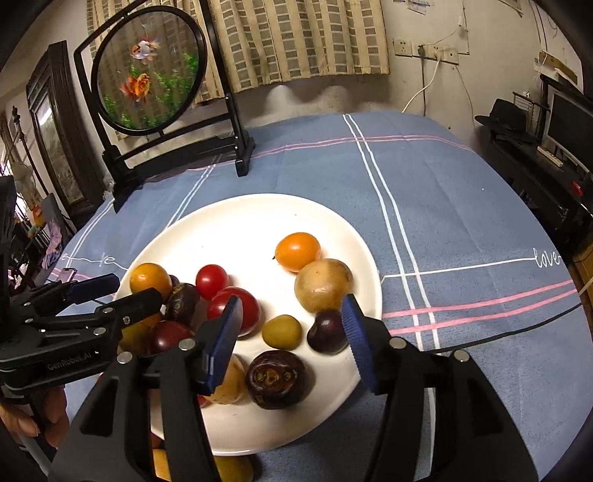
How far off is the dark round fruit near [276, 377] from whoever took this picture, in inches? About 4.7 inches.
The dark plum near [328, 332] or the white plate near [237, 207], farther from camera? The white plate.
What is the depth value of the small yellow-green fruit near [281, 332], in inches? About 5.7 inches.
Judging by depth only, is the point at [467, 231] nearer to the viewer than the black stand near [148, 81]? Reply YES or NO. YES.
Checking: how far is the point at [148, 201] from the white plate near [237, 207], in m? About 0.258 meters.
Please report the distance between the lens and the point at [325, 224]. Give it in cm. About 21.0 centimeters.
